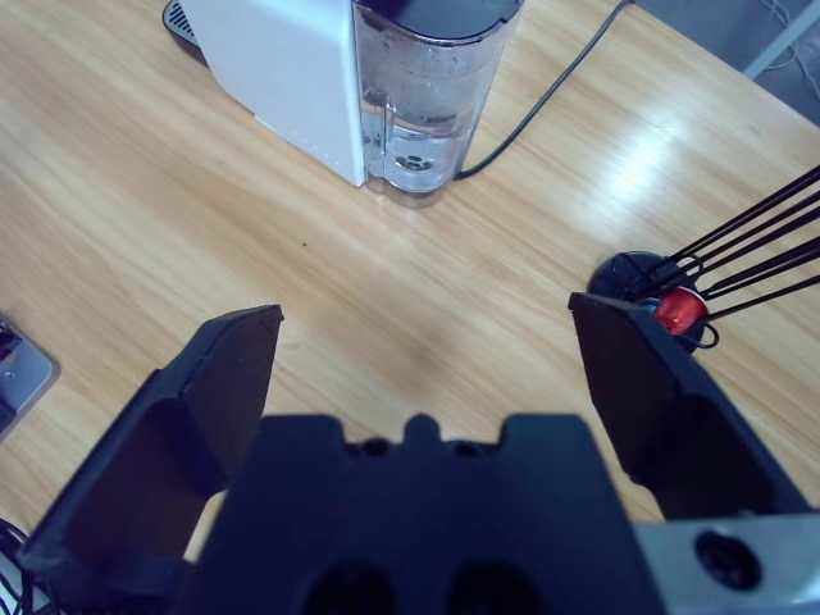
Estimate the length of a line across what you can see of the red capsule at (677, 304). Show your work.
Real size ≈ 2.9 cm
Edges: (667, 293), (693, 324)
Apparent size = √((693 - 667)² + (324 - 293)²) = 40 px
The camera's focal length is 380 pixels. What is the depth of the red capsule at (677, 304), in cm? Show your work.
Depth = focal length · real size / apparent size = 380 · 2.9 / 40 = 27.6 cm
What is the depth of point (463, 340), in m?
0.331
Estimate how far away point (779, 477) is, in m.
0.056
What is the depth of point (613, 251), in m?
0.369
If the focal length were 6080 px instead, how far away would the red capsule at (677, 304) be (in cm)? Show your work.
Depth = focal length · real size / apparent size = 6080 · 2.9 / 40 = 440.8 cm
